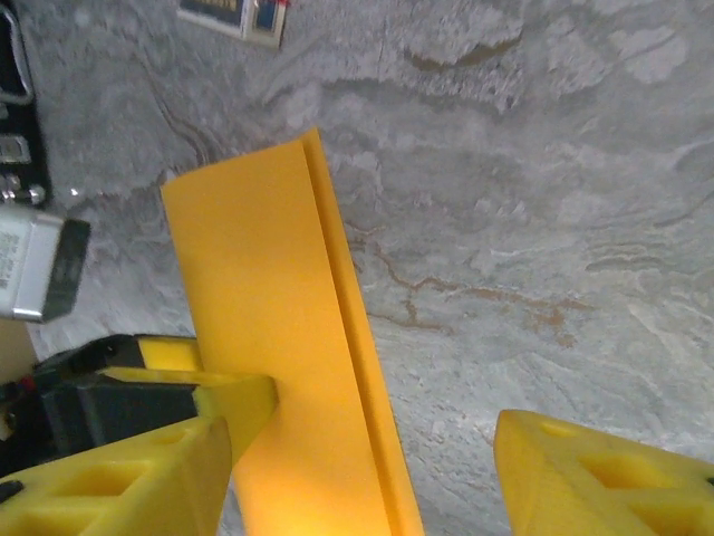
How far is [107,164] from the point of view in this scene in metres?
0.35

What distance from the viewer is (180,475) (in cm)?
7.0

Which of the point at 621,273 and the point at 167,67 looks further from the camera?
the point at 167,67

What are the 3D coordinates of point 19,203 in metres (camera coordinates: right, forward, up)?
(-0.350, 0.446, 0.067)

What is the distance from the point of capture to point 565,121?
116mm

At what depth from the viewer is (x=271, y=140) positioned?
20.2 centimetres

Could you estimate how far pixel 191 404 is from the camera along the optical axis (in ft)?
0.49

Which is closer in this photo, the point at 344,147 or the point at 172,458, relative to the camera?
the point at 172,458

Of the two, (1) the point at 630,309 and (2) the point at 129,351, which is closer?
(1) the point at 630,309

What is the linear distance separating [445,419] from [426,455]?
0.02 metres

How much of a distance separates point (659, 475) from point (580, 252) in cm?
6.6

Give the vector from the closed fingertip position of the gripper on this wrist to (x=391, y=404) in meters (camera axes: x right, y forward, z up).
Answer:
(0.012, 0.083, -0.020)

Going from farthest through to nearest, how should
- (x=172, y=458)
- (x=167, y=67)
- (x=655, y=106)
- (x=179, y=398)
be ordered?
(x=167, y=67)
(x=179, y=398)
(x=655, y=106)
(x=172, y=458)

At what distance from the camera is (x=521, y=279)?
0.431 feet

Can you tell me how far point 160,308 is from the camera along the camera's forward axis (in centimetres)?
32.2

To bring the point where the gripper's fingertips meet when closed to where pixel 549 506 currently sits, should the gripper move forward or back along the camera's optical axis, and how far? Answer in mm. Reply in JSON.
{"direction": "back", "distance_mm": 24}

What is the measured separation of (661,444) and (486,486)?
6.0 centimetres

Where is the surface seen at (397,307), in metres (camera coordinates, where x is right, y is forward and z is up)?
(0.015, 0.166, -0.015)

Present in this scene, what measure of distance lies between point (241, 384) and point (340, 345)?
4.3 cm

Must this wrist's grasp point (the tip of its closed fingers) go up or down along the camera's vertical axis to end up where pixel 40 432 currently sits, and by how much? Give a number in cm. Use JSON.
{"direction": "down", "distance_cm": 2.7}

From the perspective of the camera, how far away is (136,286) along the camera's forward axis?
346 mm

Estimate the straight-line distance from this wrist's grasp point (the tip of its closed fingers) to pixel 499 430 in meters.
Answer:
0.03

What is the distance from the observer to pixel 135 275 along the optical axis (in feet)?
1.13

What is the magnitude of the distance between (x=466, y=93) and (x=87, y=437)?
0.17 meters

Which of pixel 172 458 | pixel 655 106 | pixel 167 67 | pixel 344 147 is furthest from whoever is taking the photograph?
pixel 167 67

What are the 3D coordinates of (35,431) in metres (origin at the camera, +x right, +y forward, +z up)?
(-0.123, 0.163, -0.062)

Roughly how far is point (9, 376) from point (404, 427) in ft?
0.52
